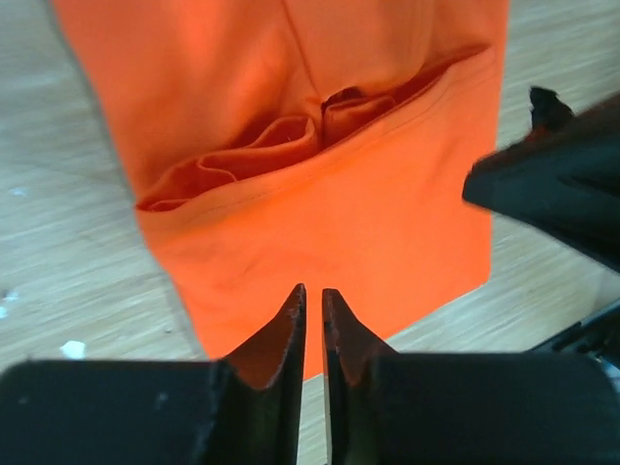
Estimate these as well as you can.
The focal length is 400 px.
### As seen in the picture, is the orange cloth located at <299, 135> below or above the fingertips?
above

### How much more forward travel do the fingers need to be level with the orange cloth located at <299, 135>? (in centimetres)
approximately 7.4 centimetres

